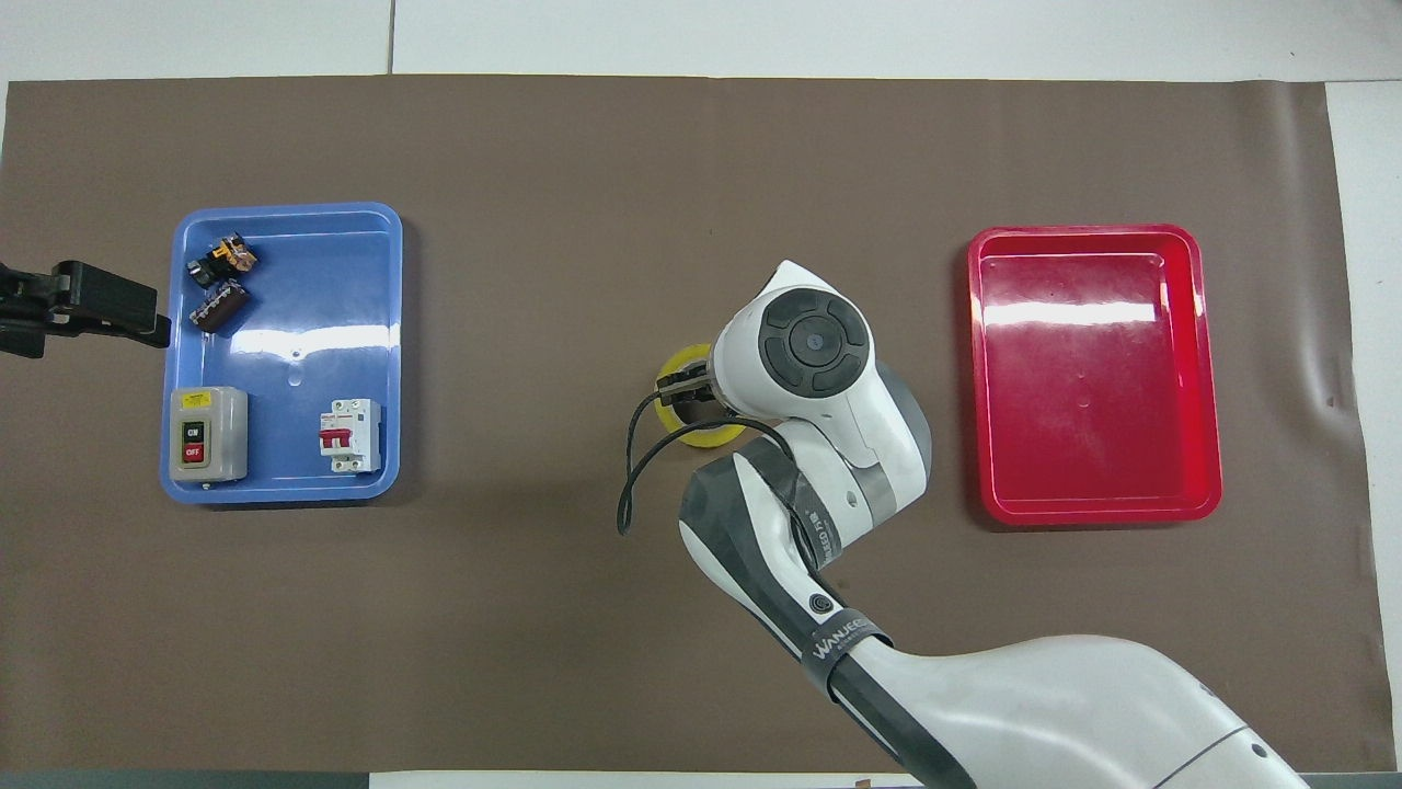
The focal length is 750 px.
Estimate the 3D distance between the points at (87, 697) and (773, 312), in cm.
88.2
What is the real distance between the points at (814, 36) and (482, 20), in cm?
40.5
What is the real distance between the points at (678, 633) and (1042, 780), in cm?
52.0
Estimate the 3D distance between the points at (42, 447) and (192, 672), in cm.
31.1
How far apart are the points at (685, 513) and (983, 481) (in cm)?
45.4
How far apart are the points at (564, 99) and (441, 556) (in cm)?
55.0
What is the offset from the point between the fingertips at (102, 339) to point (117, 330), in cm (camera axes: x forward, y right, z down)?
-5.2, 5.1, -0.2
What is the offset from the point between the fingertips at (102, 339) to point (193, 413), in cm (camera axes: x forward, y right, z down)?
28.1, -12.7, 5.9
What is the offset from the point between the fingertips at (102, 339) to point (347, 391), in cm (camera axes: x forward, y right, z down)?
32.6, 1.7, 3.5
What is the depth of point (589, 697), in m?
0.82
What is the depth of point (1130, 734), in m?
0.33
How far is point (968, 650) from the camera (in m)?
0.83
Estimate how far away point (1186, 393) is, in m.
0.84
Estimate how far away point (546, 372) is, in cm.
86.1
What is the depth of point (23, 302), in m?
0.42
